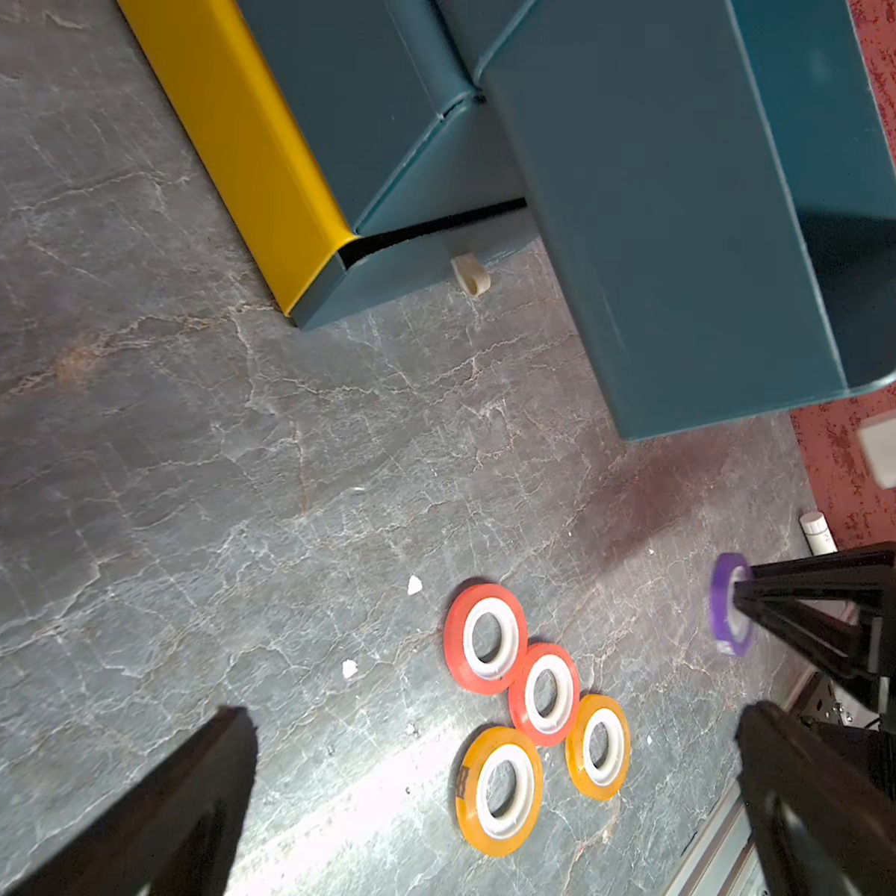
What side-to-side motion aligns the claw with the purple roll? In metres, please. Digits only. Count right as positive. +0.138
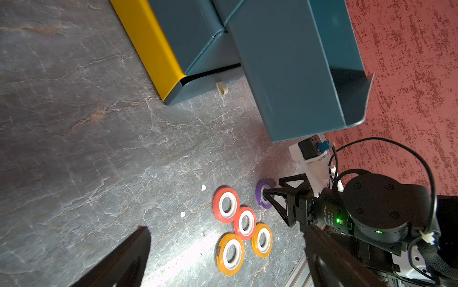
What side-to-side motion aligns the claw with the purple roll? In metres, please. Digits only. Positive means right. +0.084
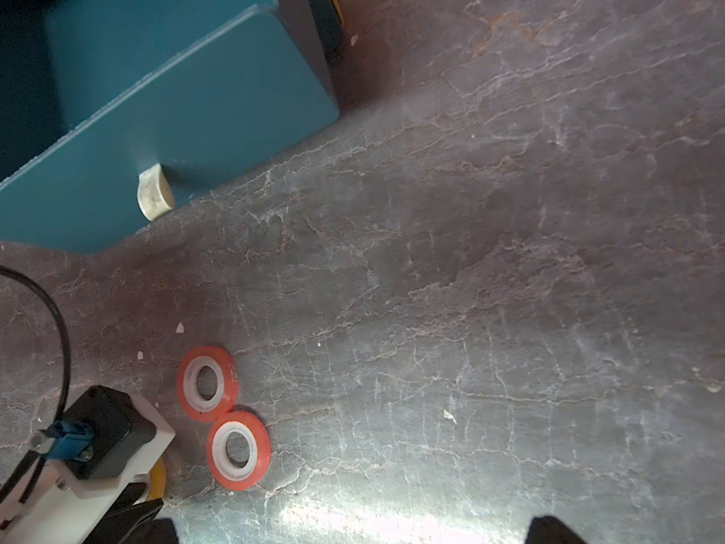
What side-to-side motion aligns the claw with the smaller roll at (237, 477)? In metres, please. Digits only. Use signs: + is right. -0.080
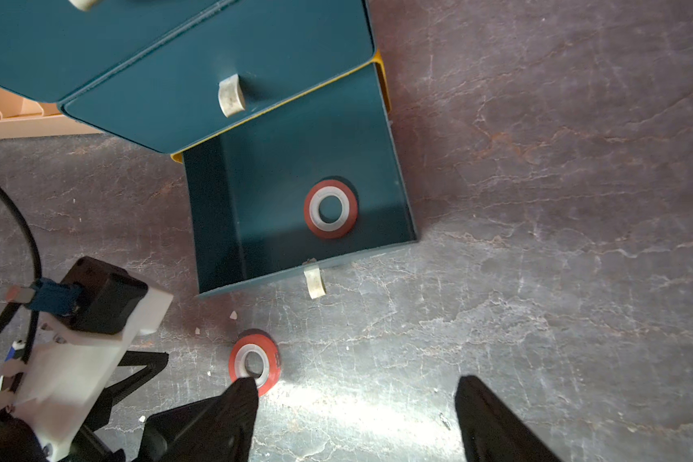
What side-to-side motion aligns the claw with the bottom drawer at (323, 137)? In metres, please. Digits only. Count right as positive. -0.031
